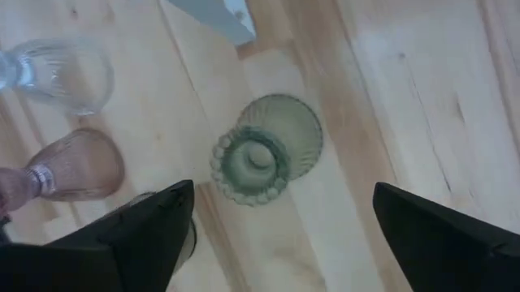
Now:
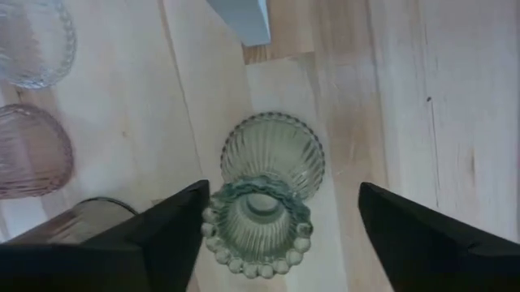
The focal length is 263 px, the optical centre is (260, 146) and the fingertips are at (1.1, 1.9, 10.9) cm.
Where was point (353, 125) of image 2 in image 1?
[339, 92]
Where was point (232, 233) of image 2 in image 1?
[236, 178]
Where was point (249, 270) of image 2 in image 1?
[251, 201]
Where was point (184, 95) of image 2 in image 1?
[198, 96]
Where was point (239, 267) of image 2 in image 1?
[244, 200]
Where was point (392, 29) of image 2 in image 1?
[356, 5]
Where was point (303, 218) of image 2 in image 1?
[284, 164]
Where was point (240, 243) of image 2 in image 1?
[243, 184]
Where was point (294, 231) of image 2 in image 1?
[276, 175]
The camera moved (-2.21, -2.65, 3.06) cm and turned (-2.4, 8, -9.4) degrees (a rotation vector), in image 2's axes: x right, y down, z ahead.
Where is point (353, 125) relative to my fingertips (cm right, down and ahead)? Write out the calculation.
Same point in image 1: (339, 92)
Lens distortion: small
Corrected for the turn = (339, 92) rotated by (2.4, -8, 9.4) degrees = (309, 93)
Disparity in x = 309 - 353 = -44 px
Pixels from centre = 309 - 260 = 49 px
Depth = (focal length * move right - pixels from centre * move ahead) / disparity = (263 * (-2.21) - 49 * 3.06) / (-44) = (-581.23 - 149.94) / (-44) = -731.17 / (-44) = 16.6 cm
Right of the camera = (x - centre x) * depth / focal length = (353 - 260) * 16.6 / 263 = 5.9 cm
Down from the camera = (y - centre y) * depth / focal length = (125 - 146) * 16.6 / 263 = -1.3 cm
From the fingertips = (right, down, depth) - fingertips = (5.9, -1.3, 16.6) - (1.1, 1.9, 10.9) = (4.8, -3.2, 5.7) cm
Between the fingers? no
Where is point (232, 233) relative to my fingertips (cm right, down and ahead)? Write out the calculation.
Same point in image 1: (236, 178)
Lens distortion: small
Corrected for the turn = (236, 178) rotated by (2.4, -8, 9.4) degrees = (194, 160)
Disparity in y = 160 - 233 = -73 px
Pixels from centre = 160 - 146 = 14 px
Depth = (focal length * move down - pixels from centre * move ahead) / disparity = (263 * (-2.65) - 14 * 3.06) / (-73) = (-696.95 - 42.84) / (-73) = -739.79 / (-73) = 10.1 cm
Right of the camera = (x - centre x) * depth / focal length = (232 - 260) * 10.1 / 263 = -1.1 cm
Down from the camera = (y - centre y) * depth / focal length = (233 - 146) * 10.1 / 263 = 3.3 cm
From the fingertips = (right, down, depth) - fingertips = (-1.1, 3.3, 10.1) - (1.1, 1.9, 10.9) = (-2.2, 1.4, -0.8) cm
Between the fingers? maybe
